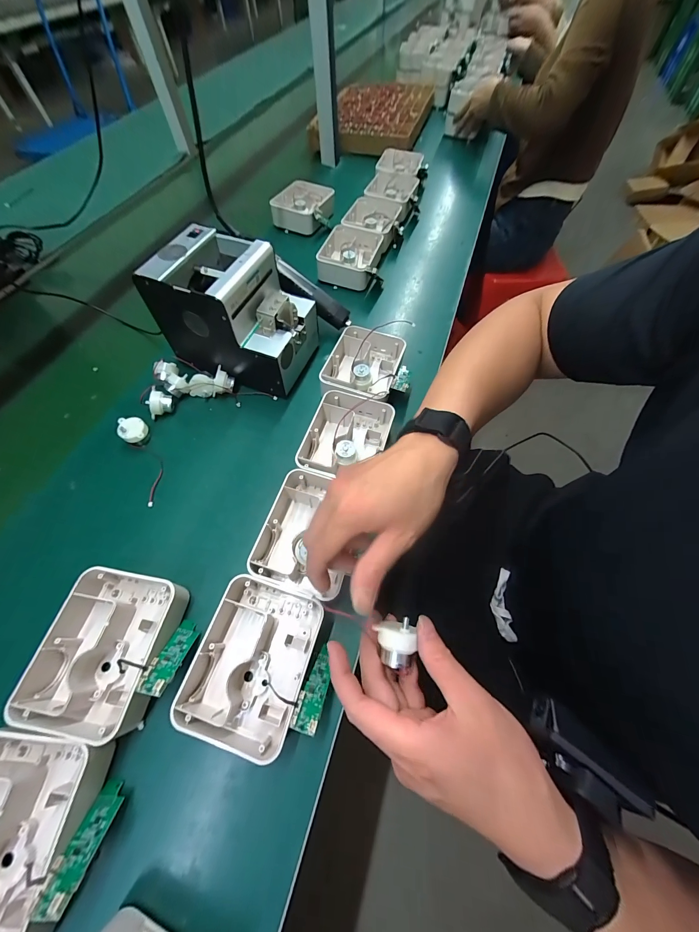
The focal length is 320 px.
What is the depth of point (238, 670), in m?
0.280
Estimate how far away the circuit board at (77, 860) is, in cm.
24.0
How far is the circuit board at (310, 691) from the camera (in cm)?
28.7
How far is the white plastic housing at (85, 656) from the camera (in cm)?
30.4
